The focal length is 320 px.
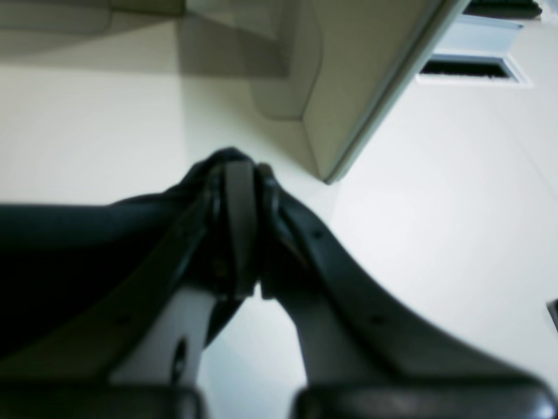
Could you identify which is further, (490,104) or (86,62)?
(490,104)

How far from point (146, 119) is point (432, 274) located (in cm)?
36.8

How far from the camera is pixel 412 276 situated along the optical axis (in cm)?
35.2

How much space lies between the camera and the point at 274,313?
0.960 feet

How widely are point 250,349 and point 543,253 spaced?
38.2 cm

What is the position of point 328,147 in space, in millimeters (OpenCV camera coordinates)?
(54, -69, 360)

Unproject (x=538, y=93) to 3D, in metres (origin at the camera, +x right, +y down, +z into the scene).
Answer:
(0.472, -0.211, 0.617)

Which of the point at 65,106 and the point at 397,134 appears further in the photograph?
the point at 397,134

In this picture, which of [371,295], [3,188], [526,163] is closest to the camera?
[371,295]

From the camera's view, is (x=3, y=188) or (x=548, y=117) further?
(x=548, y=117)

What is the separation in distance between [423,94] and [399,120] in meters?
0.091

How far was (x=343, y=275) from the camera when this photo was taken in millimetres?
70

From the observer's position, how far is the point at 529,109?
0.581m

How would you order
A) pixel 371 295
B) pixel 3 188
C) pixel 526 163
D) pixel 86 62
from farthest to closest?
pixel 526 163
pixel 86 62
pixel 3 188
pixel 371 295

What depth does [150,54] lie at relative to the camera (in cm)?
42.1

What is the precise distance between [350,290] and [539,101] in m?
0.730

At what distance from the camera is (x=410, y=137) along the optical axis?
1.530 ft

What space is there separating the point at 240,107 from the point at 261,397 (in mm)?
326

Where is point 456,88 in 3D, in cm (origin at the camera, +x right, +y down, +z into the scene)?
(29.9, -20.5, 56.3)

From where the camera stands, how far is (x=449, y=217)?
40.8 centimetres

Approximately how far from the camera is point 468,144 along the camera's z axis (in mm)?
491

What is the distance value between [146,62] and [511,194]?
1.722 ft

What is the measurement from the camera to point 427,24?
0.225 meters
